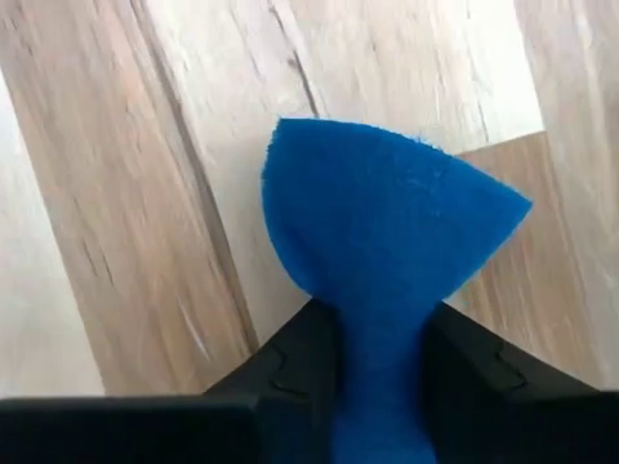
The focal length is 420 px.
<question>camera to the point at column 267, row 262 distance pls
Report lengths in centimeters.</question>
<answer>11.0 cm.</answer>
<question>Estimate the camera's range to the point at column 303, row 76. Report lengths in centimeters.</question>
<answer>10.6 cm.</answer>
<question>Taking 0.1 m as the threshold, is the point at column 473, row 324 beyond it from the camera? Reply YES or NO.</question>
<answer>NO.</answer>
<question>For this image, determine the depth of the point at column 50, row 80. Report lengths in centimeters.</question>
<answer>11.0 cm.</answer>
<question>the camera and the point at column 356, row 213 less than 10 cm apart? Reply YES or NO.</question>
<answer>YES.</answer>
